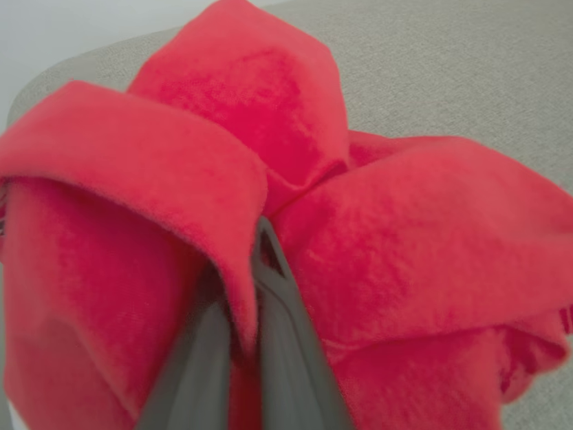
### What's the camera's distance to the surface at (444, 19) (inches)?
The depth is 13.6 inches.

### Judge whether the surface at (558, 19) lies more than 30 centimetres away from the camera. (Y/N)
Y

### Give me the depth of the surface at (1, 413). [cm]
Estimated at 36.2 centimetres.

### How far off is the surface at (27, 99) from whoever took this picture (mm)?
It's about 278 millimetres away.

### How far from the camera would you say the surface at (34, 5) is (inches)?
The depth is 16.6 inches.

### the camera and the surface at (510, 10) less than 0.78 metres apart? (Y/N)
Y

